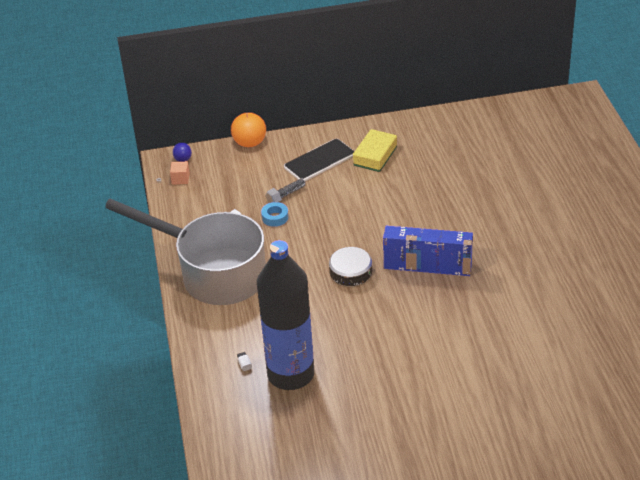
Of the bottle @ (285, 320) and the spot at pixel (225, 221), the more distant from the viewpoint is the spot at pixel (225, 221).
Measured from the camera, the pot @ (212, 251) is 2.6 m away.
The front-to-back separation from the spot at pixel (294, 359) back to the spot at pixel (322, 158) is 0.5 m.
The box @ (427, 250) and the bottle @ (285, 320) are 0.4 m apart.
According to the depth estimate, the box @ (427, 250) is 2.5 m from the camera.
